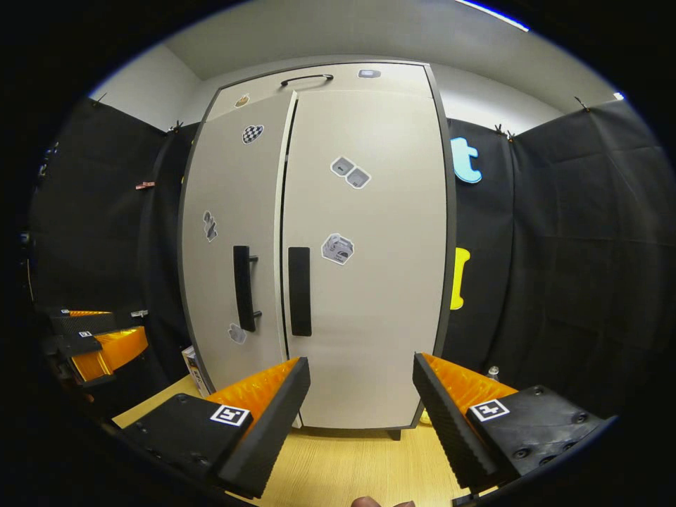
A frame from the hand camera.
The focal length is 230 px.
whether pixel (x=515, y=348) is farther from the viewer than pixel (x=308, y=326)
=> Yes.
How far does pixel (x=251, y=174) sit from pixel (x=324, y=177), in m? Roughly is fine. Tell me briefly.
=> It's about 0.12 meters.
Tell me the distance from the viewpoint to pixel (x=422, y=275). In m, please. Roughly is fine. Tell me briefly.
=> Maybe 0.32 meters.
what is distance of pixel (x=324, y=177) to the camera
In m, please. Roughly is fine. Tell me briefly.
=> That's 0.32 meters.
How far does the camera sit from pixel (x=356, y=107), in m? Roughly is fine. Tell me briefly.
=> Roughly 0.32 meters from the viewpoint.
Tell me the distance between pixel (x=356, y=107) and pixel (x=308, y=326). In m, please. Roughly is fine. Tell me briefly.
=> Looks like 0.42 meters.
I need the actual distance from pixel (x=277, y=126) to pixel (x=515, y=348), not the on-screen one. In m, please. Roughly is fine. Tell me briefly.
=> I'd say 1.37 meters.
